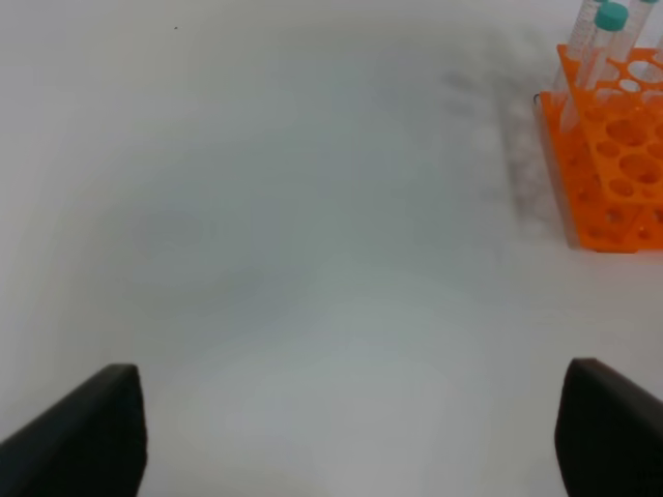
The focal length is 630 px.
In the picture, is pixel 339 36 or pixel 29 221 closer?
pixel 29 221

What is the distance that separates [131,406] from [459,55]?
1.948 ft

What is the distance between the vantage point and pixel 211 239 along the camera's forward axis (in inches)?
18.71

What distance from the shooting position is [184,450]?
0.117 m

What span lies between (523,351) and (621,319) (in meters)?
0.080

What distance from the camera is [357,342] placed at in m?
0.428

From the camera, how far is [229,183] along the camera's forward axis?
511 millimetres

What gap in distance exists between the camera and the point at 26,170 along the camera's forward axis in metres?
0.510

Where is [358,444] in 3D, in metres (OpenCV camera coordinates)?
(0.013, 0.117, 0.385)

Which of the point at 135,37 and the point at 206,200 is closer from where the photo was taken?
the point at 206,200

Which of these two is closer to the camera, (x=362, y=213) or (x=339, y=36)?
(x=362, y=213)

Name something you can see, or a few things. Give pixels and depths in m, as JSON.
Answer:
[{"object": "bare white table", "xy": [291, 238], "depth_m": 0.480}]

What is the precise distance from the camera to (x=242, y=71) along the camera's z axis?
60.0cm

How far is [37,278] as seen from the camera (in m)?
0.447

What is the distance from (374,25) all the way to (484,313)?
0.354 m

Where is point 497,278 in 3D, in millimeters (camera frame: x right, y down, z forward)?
(119, 19, 467)

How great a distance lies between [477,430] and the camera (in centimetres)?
39.5

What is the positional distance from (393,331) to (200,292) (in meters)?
0.139
